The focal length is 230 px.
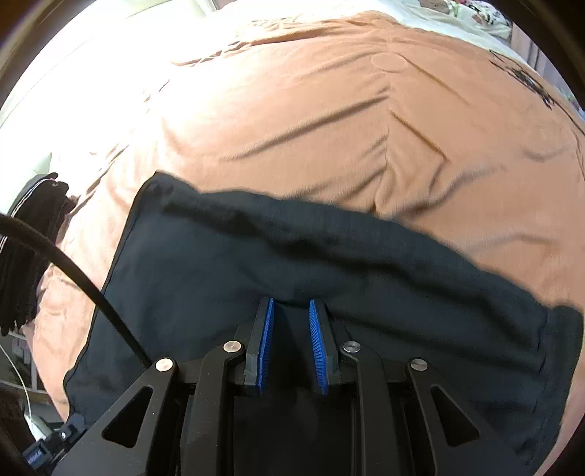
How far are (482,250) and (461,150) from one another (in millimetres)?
91

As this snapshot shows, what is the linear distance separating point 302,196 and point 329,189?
0.018 meters

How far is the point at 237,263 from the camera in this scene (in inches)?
5.50

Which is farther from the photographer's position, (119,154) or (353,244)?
(119,154)

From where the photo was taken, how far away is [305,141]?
0.558 ft

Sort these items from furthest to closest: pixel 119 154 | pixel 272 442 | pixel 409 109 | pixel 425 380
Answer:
pixel 119 154 > pixel 409 109 > pixel 272 442 > pixel 425 380

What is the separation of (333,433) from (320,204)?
5.12 inches

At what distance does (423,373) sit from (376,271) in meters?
0.063

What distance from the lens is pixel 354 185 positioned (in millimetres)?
143

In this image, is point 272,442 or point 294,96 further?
point 294,96

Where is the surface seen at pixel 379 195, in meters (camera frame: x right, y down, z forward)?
(0.056, -0.033, 0.136)

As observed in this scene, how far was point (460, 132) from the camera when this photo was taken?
5.66 inches

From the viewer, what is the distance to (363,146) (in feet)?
0.515

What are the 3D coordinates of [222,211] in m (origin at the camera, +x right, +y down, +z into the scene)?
(-0.044, -0.024, 0.145)

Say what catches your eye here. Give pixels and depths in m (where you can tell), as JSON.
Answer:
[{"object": "orange-brown blanket", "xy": [329, 110], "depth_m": 0.183}, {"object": "black cable", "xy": [73, 271]}]

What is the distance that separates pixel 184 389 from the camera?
0.061 meters

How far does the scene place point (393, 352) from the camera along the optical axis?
0.103 metres

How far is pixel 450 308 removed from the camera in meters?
0.100
